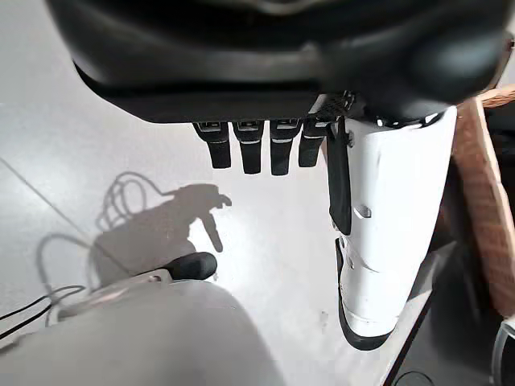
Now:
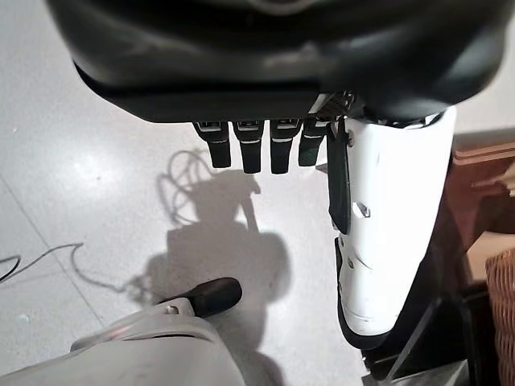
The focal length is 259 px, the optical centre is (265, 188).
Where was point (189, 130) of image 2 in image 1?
hidden
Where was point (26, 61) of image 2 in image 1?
out of view
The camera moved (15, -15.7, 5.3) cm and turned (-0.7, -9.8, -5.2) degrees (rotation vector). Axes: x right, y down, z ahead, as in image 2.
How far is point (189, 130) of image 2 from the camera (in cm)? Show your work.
Match in image 1: hidden, so can't triangulate
Depth ≈ 60.5 cm
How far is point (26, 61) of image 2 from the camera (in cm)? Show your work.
Match in image 1: out of view, so can't triangulate
Depth ≈ 59.2 cm
